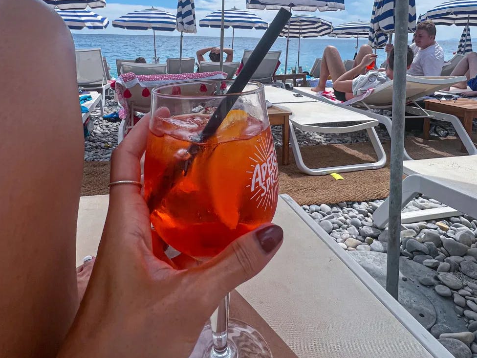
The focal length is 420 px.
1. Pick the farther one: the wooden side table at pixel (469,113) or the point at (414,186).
The wooden side table at pixel (469,113)
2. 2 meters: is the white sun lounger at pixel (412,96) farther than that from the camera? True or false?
True
